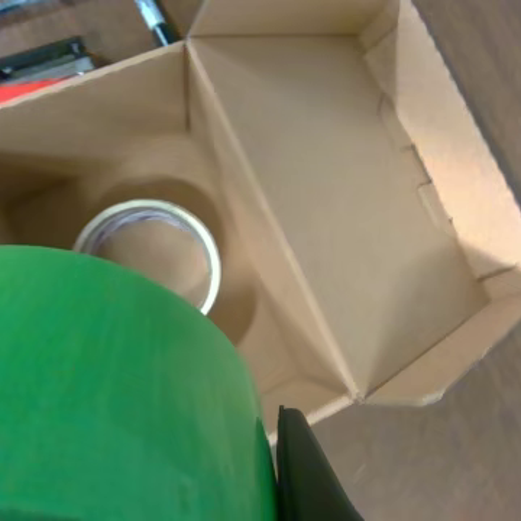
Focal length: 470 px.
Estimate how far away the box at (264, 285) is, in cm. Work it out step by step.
True size ≈ 19.3 cm
Edges: (157, 50), (325, 417)
Size in the image = sqrt((325 - 157)^2 + (417 - 50)^2) = 404 px
Depth = focal length * true size / size in the image = 470 * 19.3 / 404 = 22.5 cm
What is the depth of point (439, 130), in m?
0.29
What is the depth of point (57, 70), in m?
0.31
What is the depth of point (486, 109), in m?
0.36
